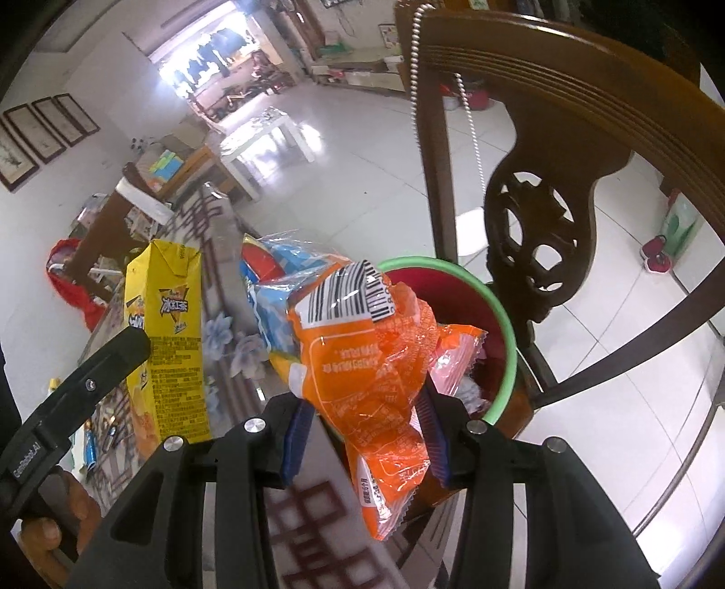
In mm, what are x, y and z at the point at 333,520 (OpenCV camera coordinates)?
(-24, 180, 179)

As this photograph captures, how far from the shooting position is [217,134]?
2.617 metres

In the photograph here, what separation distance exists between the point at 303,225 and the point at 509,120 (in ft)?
4.864

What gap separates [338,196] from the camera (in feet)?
4.905

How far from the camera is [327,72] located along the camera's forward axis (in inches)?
91.43

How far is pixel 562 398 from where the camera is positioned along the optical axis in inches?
12.16

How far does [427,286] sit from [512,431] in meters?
0.325

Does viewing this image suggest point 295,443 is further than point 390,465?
No

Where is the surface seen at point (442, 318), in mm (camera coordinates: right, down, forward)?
(118, 20, 399)

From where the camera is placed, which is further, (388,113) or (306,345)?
(388,113)

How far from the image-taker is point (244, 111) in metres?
3.442

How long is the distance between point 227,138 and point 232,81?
3260 mm

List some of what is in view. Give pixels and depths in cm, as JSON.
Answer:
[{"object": "crumpled orange-and-blue plastic snack wrapper", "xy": [362, 358], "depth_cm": 8.5}, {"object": "carved dark wooden chair", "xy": [534, 236], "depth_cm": 26.2}]

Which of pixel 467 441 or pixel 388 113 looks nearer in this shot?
pixel 467 441

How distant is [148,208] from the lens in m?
0.535

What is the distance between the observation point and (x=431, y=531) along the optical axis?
0.315 m

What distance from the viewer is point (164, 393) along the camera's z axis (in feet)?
0.420

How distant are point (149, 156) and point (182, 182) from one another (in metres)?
1.047
